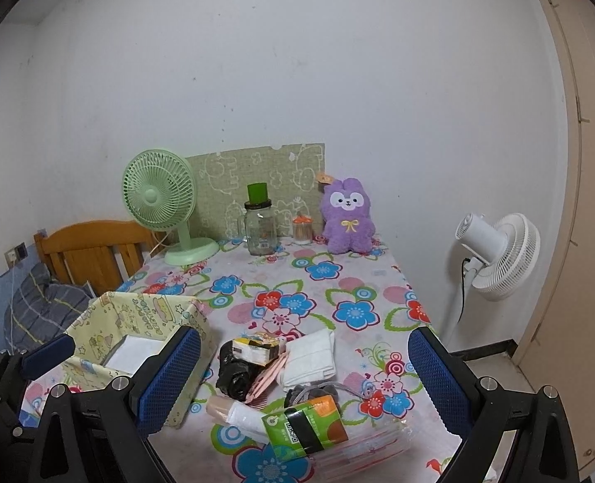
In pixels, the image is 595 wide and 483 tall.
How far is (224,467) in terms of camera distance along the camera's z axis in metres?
0.18

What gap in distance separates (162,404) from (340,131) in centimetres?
74.4

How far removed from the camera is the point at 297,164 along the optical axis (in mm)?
730

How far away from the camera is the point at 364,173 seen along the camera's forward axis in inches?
28.56

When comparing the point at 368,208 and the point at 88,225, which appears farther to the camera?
the point at 88,225

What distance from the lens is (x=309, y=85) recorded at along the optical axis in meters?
0.64

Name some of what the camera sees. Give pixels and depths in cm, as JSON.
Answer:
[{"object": "flowered table", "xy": [348, 287], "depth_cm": 50.0}, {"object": "green tissue pack", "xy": [306, 428], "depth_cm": 19.2}, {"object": "beige-and-white roll", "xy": [235, 414], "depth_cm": 23.2}]

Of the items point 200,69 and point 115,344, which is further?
point 200,69

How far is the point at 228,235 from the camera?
2.690ft

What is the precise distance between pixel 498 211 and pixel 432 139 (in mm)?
381

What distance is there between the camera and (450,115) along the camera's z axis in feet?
2.07

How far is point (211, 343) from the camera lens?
339 millimetres

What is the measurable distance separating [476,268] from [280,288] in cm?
58.9

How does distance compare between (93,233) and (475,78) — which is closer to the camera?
(475,78)

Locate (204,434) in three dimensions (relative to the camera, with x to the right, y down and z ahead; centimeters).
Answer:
(-10.9, 21.8, 21.6)

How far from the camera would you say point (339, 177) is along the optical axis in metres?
0.73

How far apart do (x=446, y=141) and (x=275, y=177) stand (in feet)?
1.81

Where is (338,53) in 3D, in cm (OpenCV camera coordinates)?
(11.6, -55.6, 59.7)
